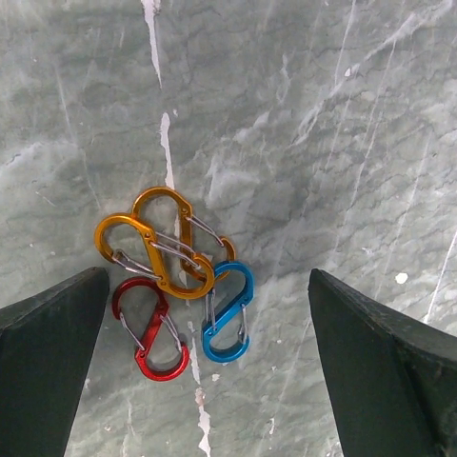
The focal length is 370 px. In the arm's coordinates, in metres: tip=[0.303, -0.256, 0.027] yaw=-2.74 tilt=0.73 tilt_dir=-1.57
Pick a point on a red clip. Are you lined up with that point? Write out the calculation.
Red clip: at (150, 327)
Where the gripper would land, going straight down: (217, 270)
Gap right in the image ≈ -0.029 m
Gap up in the image ≈ -0.024 m
Image right, in the arm's axes = (cos(yaw), sin(yaw)) = (cos(-2.74), sin(-2.74)) = (-0.920, -0.391)
Image up, in the arm's axes = (-sin(yaw), cos(yaw)) = (0.391, -0.920)
Move = gap right × image right + gap up × image up = -0.029 × (-0.920, -0.391) + (-0.024) × (0.391, -0.920) = (0.017, 0.033) m
Target = tip + move = (0.303, -0.256) + (0.017, 0.033) = (0.320, -0.223) m
Length of the move = √(0.017² + 0.033²) = 0.037 m
Lined up (within 0.02 m)? 0.037 ≥ 0.02, so no
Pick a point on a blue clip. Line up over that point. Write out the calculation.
Blue clip: at (227, 313)
Where the gripper would land, going straight down: (217, 270)
Gap right in the image ≈ 0.006 m
Gap up in the image ≈ -0.022 m
Image right, in the arm's axes = (cos(yaw), sin(yaw)) = (cos(-2.74), sin(-2.74)) = (-0.920, -0.391)
Image up, in the arm's axes = (-sin(yaw), cos(yaw)) = (0.391, -0.920)
Move = gap right × image right + gap up × image up = 0.006 × (-0.920, -0.391) + (-0.022) × (0.391, -0.920) = (-0.014, 0.018) m
Target = tip + move = (0.303, -0.256) + (-0.014, 0.018) = (0.289, -0.238) m
Length of the move = √((-0.014)² + 0.018²) = 0.023 m
Lined up to begin with (within 0.02 m)? 0.023 ≥ 0.02, so no
